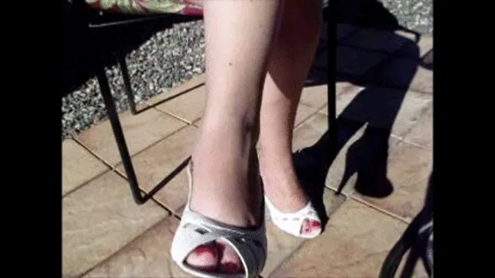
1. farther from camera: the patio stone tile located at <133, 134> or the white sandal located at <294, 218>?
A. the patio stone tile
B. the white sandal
A. the patio stone tile
